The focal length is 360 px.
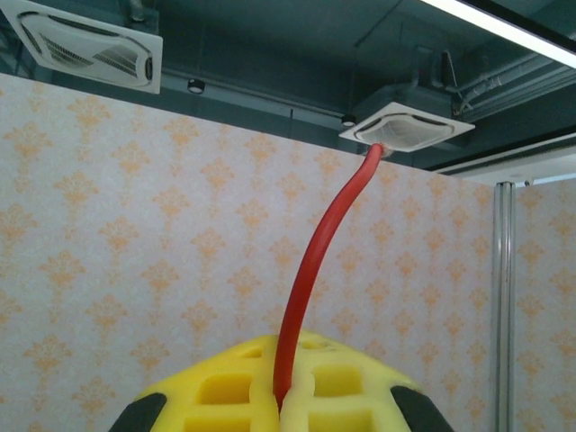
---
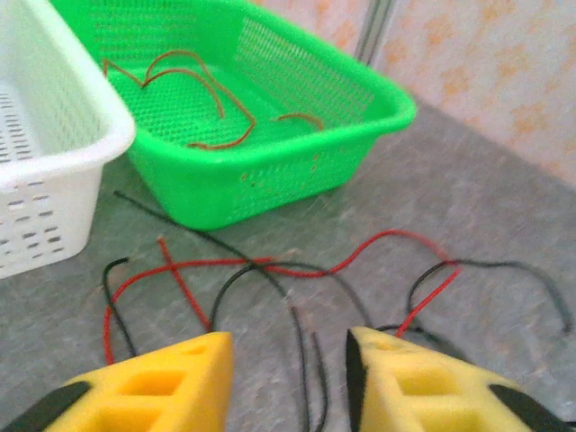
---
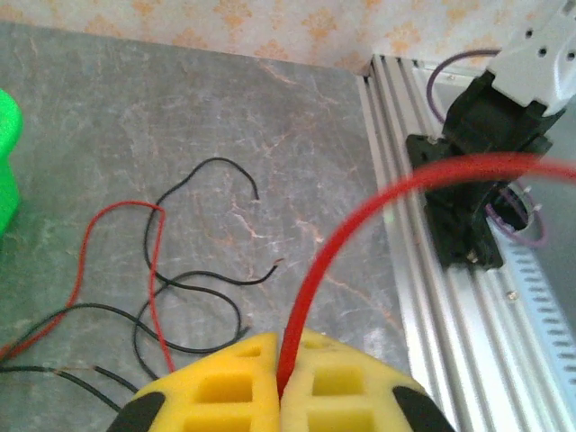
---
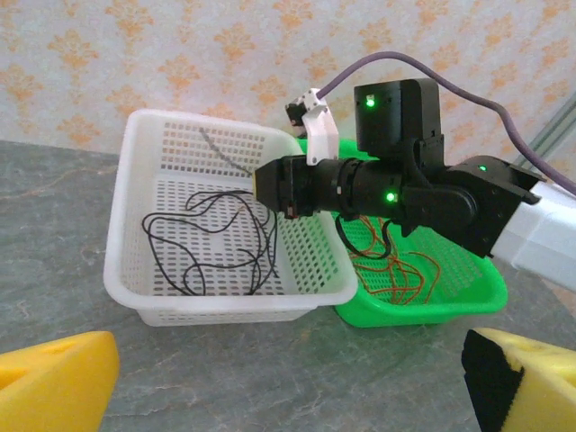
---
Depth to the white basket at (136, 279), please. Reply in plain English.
From where the picture was taken, the white basket at (136, 279) is about 0.39 m away.

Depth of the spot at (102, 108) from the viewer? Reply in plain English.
The scene depth at the spot at (102, 108) is 0.54 m.

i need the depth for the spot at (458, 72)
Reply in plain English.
From the viewpoint of this photo, the spot at (458, 72) is 0.63 m away.

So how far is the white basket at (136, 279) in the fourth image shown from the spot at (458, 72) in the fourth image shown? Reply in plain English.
A straight line from the white basket at (136, 279) in the fourth image shown to the spot at (458, 72) in the fourth image shown would be 0.63 m long.

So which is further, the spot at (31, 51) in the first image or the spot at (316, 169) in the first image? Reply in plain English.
Between the spot at (31, 51) in the first image and the spot at (316, 169) in the first image, the more distant from the lens is the spot at (31, 51) in the first image.

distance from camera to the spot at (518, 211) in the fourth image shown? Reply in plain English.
The estimated depth of the spot at (518, 211) in the fourth image shown from the camera is 0.24 m.

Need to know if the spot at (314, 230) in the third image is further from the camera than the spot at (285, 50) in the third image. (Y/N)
N

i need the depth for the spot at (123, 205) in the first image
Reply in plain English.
As far as I can tell, the spot at (123, 205) in the first image is 0.57 m from the camera.

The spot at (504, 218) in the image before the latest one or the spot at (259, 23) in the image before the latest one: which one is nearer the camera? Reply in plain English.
The nearer to the camera, of the spot at (504, 218) in the image before the latest one and the spot at (259, 23) in the image before the latest one, is the spot at (504, 218) in the image before the latest one.

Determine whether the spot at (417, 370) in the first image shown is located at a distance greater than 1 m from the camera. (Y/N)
N

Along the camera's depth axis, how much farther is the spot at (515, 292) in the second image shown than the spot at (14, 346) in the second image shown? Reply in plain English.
The depth of the spot at (515, 292) in the second image shown exceeds that of the spot at (14, 346) in the second image shown by 0.11 m.

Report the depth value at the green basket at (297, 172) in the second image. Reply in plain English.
The range from the camera to the green basket at (297, 172) in the second image is 0.27 m.

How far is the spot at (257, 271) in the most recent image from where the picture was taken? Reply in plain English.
The z-distance from the camera to the spot at (257, 271) in the most recent image is 0.50 m.

